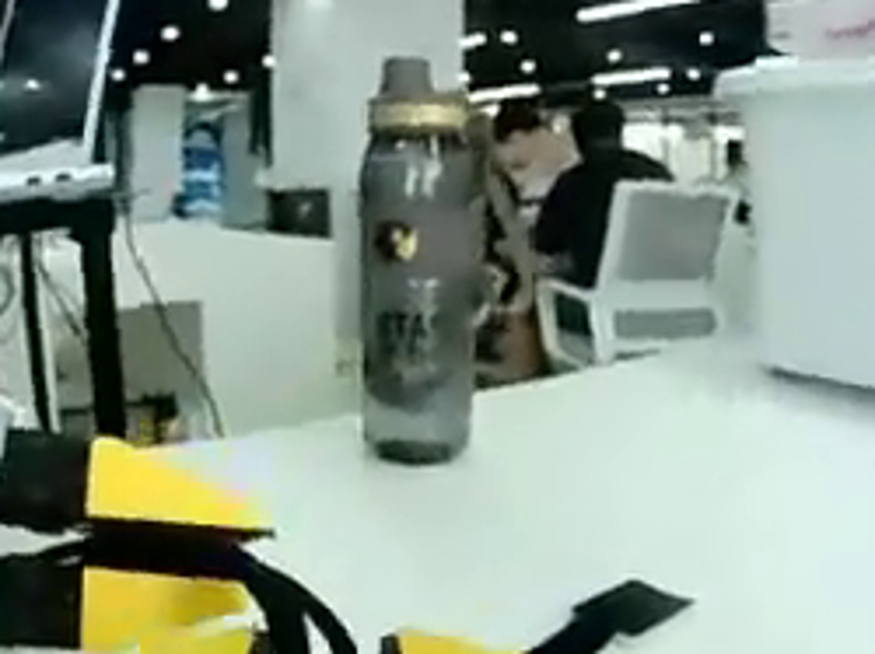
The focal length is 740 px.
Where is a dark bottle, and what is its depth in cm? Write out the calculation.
Location: (421, 183)
Edges: (362, 260), (477, 260)
Span in pixels = 477 - 362 = 115 px
Actual span: about 6.9 cm
Distance = focal length * actual span / span in pixels = 740 * 6.9 / 115 = 44.4 cm
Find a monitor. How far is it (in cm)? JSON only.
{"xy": [47, 89], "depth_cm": 61.7}
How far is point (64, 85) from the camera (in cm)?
58.5
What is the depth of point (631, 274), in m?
2.128
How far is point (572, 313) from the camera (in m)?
2.238
